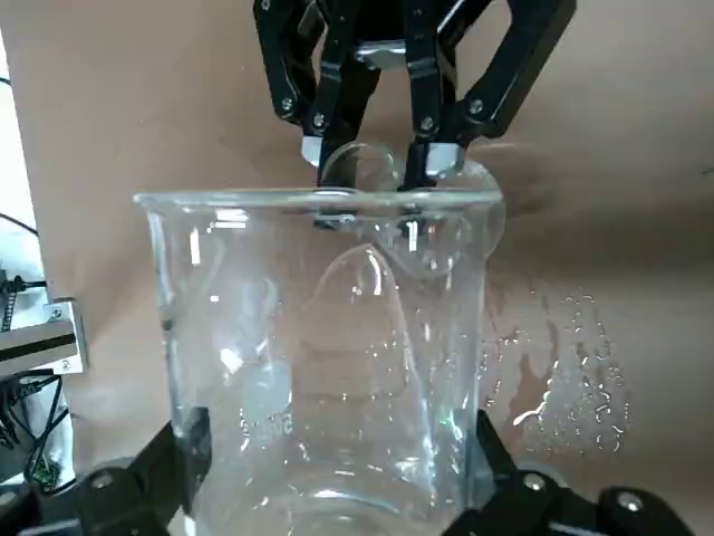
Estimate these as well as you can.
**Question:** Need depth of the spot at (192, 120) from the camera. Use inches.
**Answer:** 16.8in.

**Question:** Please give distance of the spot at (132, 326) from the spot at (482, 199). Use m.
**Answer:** 0.380m.

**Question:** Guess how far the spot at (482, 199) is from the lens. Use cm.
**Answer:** 32.5cm.

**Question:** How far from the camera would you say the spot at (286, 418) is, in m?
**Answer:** 0.190m.

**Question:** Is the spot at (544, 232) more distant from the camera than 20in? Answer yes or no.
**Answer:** No.

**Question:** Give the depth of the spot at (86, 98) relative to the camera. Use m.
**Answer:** 0.456m.

